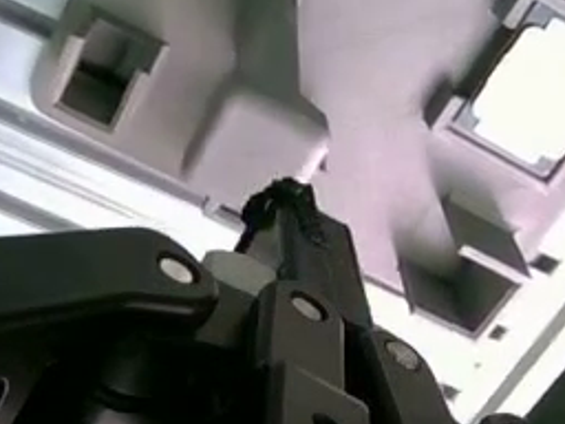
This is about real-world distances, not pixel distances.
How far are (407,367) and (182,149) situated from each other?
24.4 centimetres

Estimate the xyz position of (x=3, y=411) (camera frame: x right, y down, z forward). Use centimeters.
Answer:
(-3.4, 2.4, 10.2)

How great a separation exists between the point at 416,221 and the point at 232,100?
0.610 ft

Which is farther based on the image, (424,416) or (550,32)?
(550,32)

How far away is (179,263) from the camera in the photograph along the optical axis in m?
0.123

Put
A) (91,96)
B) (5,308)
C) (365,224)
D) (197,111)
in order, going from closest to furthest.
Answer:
(5,308)
(91,96)
(197,111)
(365,224)

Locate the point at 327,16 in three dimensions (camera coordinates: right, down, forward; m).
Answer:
(0.016, -0.072, 0.338)

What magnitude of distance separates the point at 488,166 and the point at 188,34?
0.433ft

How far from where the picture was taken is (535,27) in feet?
1.069

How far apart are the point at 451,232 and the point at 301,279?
0.212 metres

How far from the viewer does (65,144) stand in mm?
366

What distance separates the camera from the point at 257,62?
0.820 feet

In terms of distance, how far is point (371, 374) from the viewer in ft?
0.414

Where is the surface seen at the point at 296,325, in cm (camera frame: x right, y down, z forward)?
(0.2, 1.6, 12.2)

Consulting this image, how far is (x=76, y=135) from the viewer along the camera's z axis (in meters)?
0.364

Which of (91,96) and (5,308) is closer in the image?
(5,308)

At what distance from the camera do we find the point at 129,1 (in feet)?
1.101

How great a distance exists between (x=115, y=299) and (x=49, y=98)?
0.218 meters

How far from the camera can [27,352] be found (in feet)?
0.322

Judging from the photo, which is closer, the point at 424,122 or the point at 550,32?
the point at 550,32

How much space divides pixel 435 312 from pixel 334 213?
60 mm

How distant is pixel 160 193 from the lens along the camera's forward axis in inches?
14.83

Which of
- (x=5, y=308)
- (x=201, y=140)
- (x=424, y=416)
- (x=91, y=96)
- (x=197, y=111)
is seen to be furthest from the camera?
(x=197, y=111)
